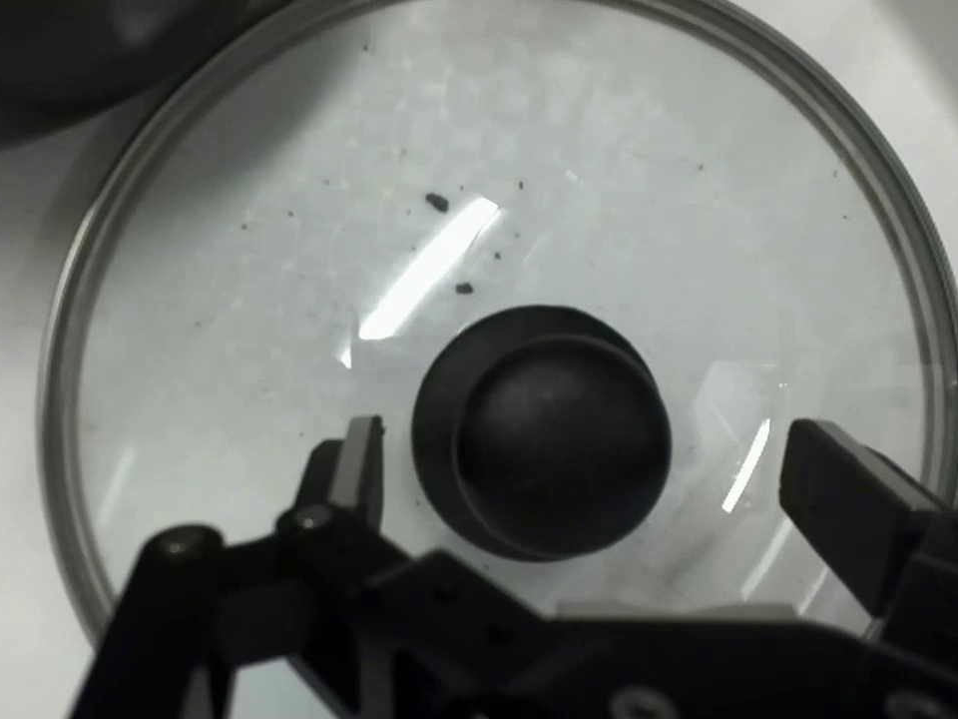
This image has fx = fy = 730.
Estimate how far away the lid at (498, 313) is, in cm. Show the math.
Real span: about 25.4 cm
Opposite edges: (52, 318), (957, 308)
Span in the image = sqrt((957 - 52)^2 + (318 - 308)^2) = 905 px
Depth = focal length * real span / span in the image = 730 * 25.4 / 905 = 20.5 cm
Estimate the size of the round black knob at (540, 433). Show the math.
Real span: about 6.2 cm
Opposite edges: (420, 479), (657, 390)
Span in the image = sqrt((657 - 420)^2 + (479 - 390)^2) = 253 px
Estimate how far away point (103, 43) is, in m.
0.154
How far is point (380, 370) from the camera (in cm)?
21.1
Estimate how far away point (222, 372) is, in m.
0.209
